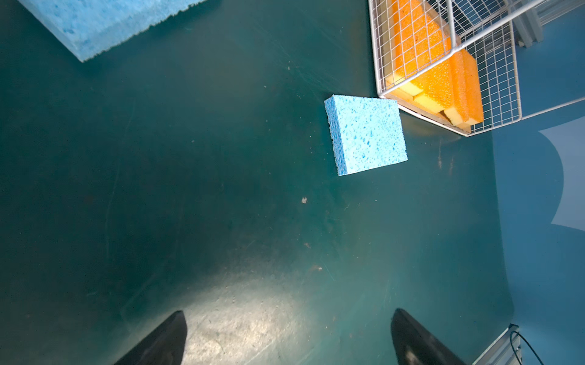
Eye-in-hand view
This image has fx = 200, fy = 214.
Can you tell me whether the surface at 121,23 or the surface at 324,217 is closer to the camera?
The surface at 121,23

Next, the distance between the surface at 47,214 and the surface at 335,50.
About 10.4 inches

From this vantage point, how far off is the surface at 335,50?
About 8.9 inches

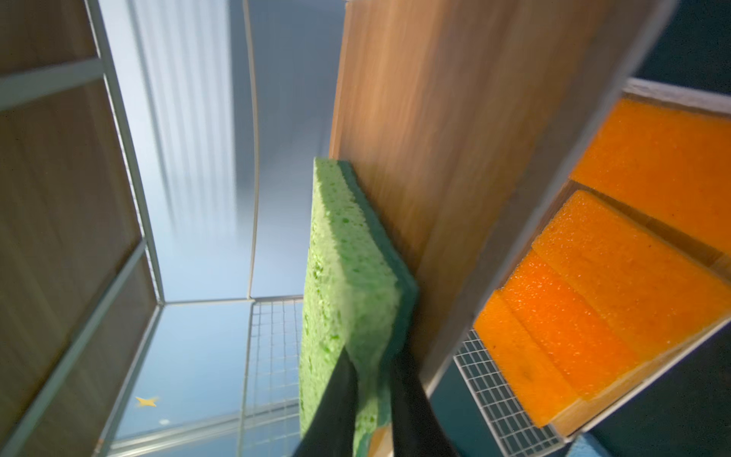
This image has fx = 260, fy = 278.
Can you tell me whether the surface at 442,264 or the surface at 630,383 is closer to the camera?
The surface at 442,264

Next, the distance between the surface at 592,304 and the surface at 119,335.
About 15.3 inches

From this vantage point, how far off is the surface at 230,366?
About 23.8 inches

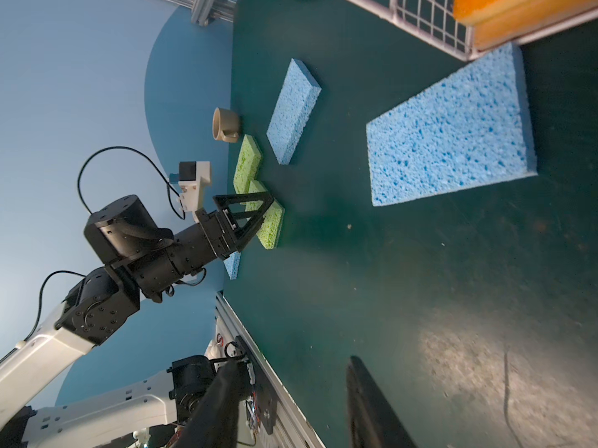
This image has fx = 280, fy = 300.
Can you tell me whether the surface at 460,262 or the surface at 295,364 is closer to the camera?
The surface at 460,262

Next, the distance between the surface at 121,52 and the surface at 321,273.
About 26.6 inches

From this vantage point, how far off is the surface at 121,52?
About 24.6 inches

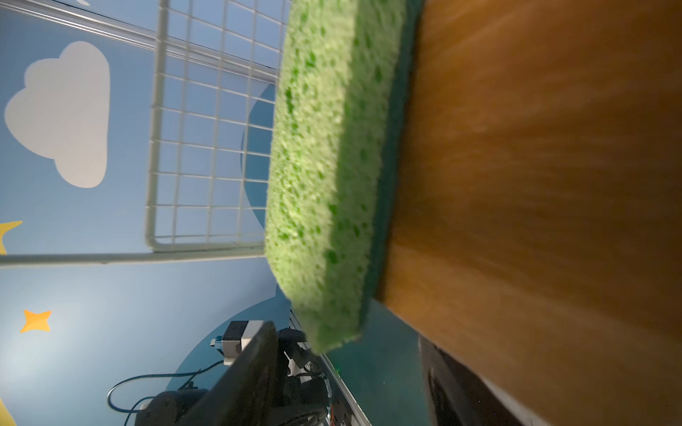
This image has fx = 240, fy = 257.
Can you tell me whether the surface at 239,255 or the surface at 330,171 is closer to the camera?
The surface at 330,171

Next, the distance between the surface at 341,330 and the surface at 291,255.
About 1.2 inches

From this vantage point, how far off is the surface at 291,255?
About 3.4 inches

